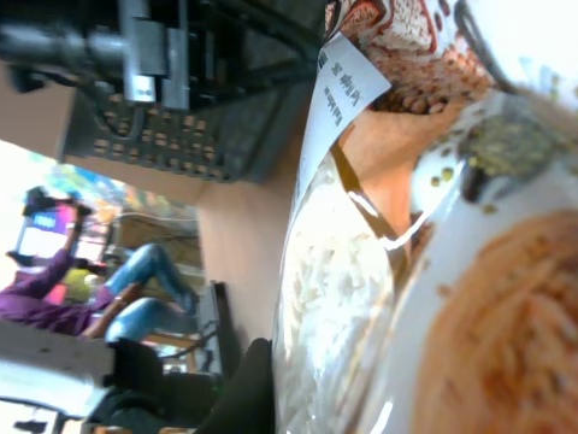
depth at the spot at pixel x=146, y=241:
2.4 m
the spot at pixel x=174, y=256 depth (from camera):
2.4 m
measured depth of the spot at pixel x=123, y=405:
0.4 m
